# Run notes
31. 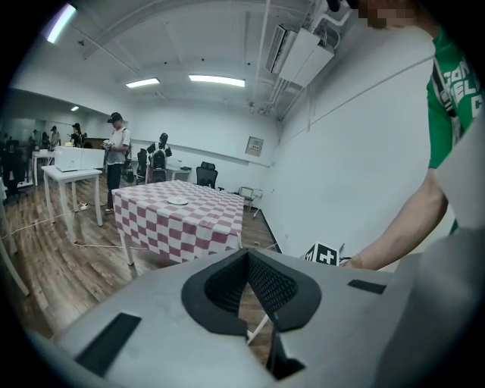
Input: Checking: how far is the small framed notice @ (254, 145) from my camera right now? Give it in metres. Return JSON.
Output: {"result_m": 3.36}
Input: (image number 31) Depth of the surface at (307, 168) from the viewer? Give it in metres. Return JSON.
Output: {"result_m": 1.50}
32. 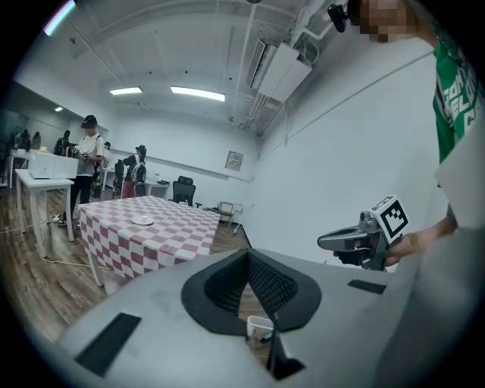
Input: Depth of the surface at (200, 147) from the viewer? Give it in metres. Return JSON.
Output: {"result_m": 3.22}
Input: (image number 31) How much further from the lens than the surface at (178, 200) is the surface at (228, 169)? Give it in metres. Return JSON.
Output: {"result_m": 2.72}
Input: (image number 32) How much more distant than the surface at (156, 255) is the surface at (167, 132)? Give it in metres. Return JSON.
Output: {"result_m": 2.54}
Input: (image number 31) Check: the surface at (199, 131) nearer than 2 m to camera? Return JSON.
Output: {"result": false}
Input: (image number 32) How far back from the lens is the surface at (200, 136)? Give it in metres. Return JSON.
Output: {"result_m": 3.20}
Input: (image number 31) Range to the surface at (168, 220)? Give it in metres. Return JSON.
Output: {"result_m": 0.58}
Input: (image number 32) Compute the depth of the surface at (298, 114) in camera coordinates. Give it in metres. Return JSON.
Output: {"result_m": 1.56}
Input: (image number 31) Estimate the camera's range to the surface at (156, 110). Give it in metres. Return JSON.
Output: {"result_m": 2.95}
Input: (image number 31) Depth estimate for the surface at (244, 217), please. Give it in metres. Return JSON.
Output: {"result_m": 2.82}
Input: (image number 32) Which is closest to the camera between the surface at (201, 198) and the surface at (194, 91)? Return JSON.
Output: {"result": "surface at (194, 91)"}
